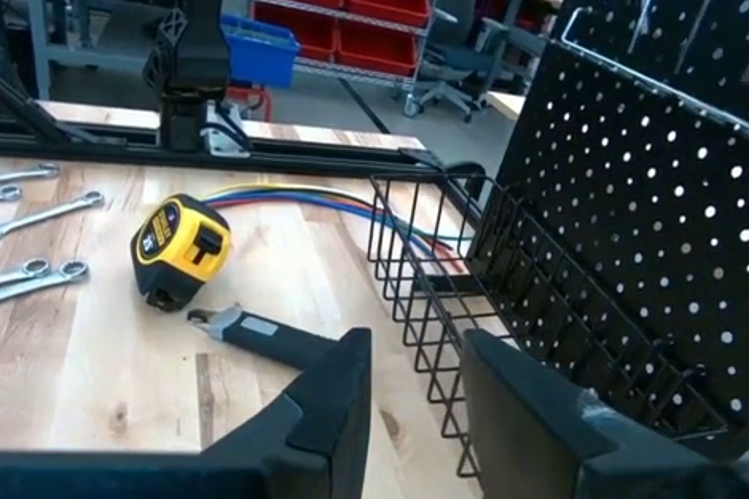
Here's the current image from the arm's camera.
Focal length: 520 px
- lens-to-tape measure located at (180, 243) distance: 0.409 m.
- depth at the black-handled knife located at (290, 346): 0.406 m.
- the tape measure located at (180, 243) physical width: 0.087 m.
